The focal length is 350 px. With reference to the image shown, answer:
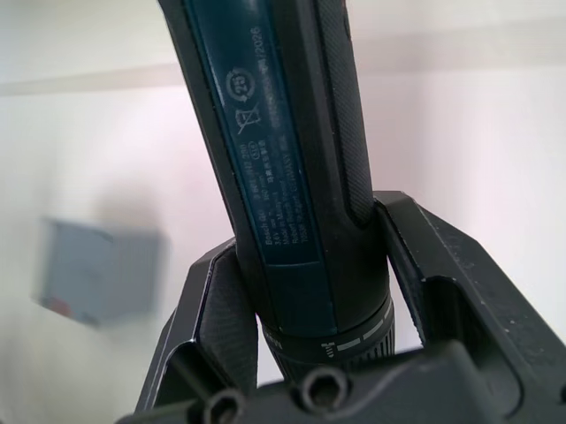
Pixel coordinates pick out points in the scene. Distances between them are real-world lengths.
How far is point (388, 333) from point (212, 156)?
6.0 centimetres

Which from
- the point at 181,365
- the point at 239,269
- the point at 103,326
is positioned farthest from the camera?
the point at 103,326

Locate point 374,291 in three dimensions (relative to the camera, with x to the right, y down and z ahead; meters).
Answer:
(0.021, 0.018, 0.078)

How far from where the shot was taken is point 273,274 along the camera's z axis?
73mm

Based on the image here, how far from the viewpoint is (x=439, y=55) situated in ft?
0.72

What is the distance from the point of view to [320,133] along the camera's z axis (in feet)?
0.20

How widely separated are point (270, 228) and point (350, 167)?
1.9 centimetres

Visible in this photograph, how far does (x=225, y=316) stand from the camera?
0.07 metres

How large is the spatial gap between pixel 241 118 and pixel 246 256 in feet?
0.10

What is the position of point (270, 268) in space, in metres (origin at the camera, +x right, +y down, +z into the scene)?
(-0.003, 0.012, 0.072)

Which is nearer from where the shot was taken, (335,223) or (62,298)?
(335,223)

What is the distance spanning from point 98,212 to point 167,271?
83 mm

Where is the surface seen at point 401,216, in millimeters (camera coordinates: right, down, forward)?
(24, 1, 69)

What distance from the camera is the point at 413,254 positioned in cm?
6.1

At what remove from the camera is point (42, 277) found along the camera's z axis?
0.929 ft

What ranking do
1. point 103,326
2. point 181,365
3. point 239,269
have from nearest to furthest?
point 181,365, point 239,269, point 103,326

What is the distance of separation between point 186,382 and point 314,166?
0.145 ft

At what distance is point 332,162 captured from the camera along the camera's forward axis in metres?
0.06

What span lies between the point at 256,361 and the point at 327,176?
1.76 inches

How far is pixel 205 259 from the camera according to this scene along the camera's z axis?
0.08 metres

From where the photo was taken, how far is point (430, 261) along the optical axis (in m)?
0.06

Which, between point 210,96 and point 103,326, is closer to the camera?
point 210,96

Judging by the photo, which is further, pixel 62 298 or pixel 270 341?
pixel 62 298
